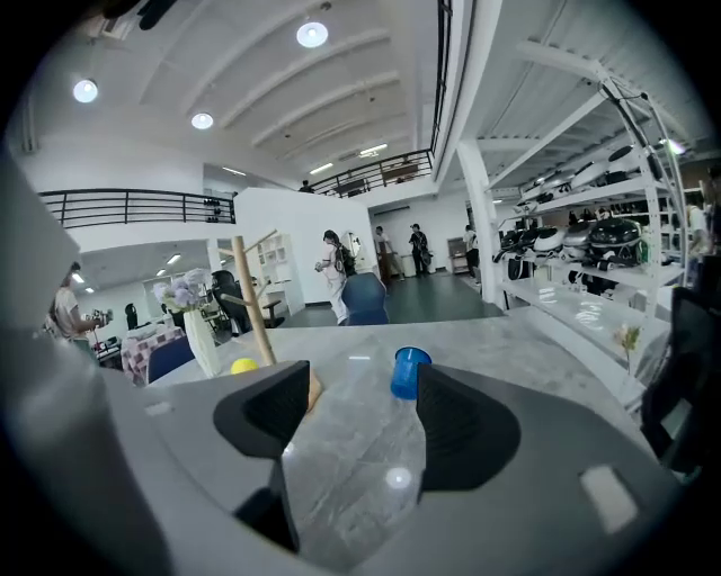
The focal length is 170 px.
(1) Which is nearest the camera out of the spot at (224, 243) and the spot at (398, 147)?
Solution: the spot at (224, 243)
(2) Give the pixel coordinates of the blue cup. If it isn't there, say "skip".
Solution: (408, 372)
